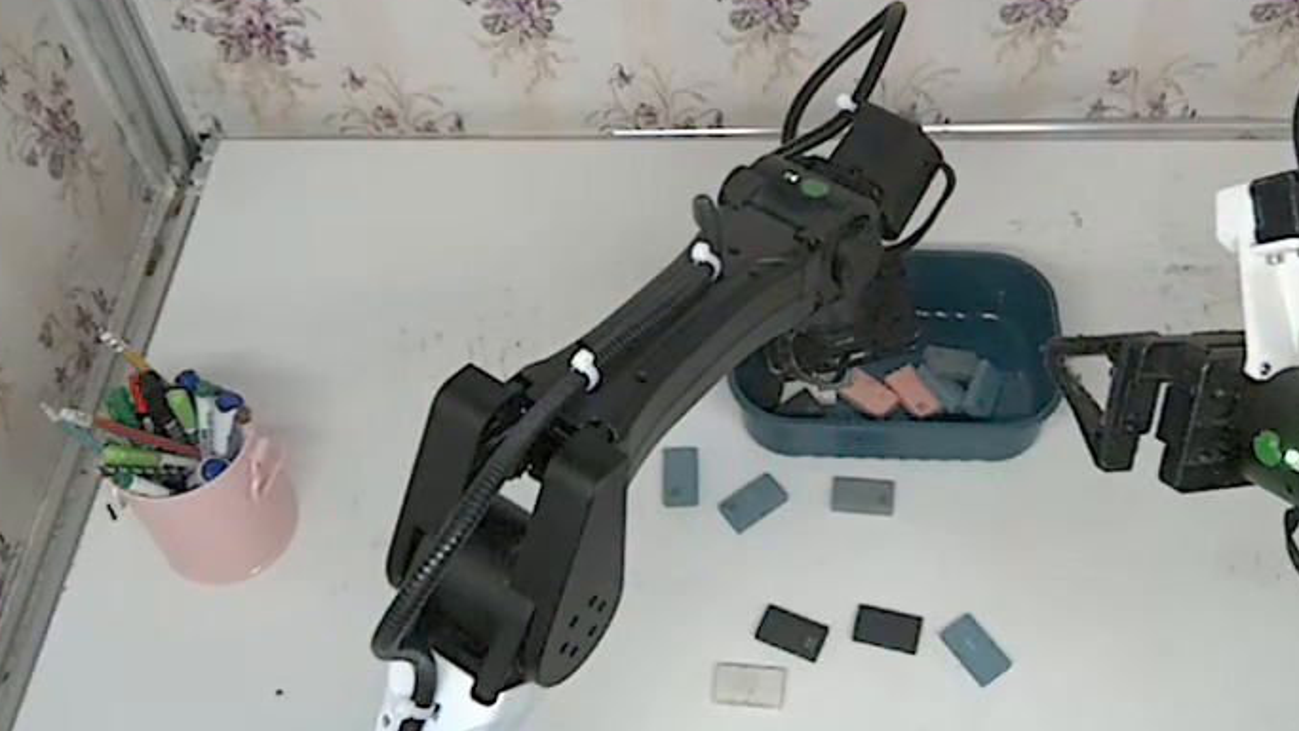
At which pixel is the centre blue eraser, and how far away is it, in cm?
(986, 661), 91.1 cm
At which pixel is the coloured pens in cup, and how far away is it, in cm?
(158, 434), 90.6 cm
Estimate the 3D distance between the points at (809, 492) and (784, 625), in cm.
10.3
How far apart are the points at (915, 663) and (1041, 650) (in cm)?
8.3
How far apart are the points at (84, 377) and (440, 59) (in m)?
0.382
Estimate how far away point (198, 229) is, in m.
1.153
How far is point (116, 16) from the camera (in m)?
1.107
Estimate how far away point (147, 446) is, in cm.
90.3
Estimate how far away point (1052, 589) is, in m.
0.934
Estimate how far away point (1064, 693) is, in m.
0.901
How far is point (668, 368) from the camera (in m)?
0.642
